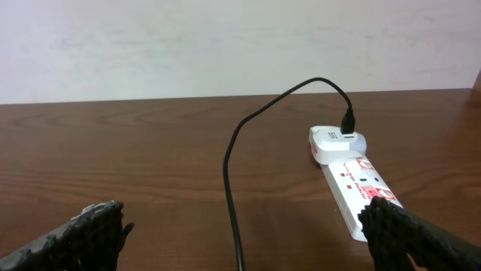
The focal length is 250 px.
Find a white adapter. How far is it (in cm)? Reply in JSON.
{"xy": [356, 183], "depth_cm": 29.7}
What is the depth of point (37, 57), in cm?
57.4
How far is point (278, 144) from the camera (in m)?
0.421
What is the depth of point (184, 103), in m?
0.595
